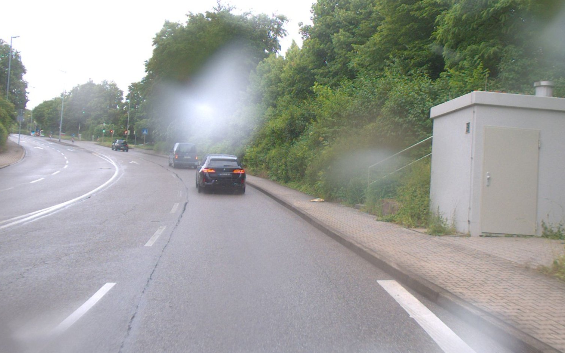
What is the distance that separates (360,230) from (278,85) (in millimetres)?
41082

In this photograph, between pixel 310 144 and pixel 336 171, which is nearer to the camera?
pixel 336 171

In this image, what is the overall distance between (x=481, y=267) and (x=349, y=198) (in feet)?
39.5

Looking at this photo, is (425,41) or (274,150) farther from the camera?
(274,150)

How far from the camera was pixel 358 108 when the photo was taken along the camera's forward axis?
2324 centimetres

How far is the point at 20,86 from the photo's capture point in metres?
59.9

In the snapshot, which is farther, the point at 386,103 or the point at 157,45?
the point at 157,45

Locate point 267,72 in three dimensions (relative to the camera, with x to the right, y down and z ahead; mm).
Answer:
(-1526, -9975, 60155)

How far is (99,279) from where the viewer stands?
758cm

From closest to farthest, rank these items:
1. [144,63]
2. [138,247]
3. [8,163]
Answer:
[138,247]
[8,163]
[144,63]

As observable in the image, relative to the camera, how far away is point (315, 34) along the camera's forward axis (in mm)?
40102

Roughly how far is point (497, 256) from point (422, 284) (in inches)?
92.1

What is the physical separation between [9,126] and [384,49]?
3539 cm

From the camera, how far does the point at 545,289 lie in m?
6.72

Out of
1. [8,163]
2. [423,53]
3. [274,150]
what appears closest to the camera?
[423,53]

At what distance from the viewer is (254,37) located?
7080 cm

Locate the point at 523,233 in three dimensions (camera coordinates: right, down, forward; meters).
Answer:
(4.75, 1.08, 11.81)

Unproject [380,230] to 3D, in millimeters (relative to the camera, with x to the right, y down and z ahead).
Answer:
(1979, 1040, 12099)

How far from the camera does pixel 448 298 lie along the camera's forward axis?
20.7 ft

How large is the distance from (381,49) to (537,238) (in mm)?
21068

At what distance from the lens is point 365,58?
33955mm

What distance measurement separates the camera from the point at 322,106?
29.3m

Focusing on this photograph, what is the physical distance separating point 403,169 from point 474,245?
867cm
